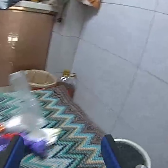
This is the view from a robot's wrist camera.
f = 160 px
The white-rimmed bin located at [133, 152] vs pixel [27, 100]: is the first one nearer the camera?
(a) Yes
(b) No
b
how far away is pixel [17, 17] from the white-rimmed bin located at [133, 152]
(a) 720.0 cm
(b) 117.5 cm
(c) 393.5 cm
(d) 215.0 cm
b
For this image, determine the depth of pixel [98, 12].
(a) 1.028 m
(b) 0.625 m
a
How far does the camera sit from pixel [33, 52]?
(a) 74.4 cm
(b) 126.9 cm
b
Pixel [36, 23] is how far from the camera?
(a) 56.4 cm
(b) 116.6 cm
b
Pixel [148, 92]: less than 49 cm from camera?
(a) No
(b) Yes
a
